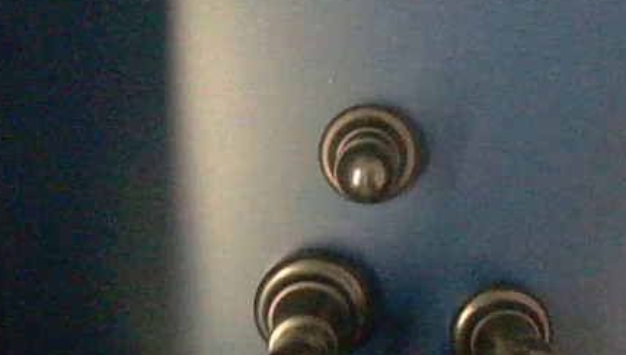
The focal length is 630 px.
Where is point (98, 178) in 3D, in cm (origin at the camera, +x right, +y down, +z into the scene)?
(-3.6, 0.0, 11.1)

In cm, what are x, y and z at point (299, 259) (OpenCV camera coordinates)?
(-0.2, 1.4, 10.5)

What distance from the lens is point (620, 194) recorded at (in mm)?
100

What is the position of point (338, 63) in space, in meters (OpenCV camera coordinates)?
(0.004, -0.018, 0.102)

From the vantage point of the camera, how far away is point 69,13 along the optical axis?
0.349 feet

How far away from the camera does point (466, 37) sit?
9.9cm

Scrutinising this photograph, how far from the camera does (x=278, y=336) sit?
95 mm

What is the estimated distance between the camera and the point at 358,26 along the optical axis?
0.101 meters

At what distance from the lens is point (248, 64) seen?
10.4cm

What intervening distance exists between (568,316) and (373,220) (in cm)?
3.9

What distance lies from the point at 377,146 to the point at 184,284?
0.044 metres

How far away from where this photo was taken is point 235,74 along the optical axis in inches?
4.13

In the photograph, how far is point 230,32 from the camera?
0.340 ft

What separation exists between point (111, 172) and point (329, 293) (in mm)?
42

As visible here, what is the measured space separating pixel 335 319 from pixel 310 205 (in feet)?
0.066

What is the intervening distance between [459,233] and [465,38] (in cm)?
3.2

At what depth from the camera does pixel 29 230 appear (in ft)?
0.374

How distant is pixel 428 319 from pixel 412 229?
0.67 inches
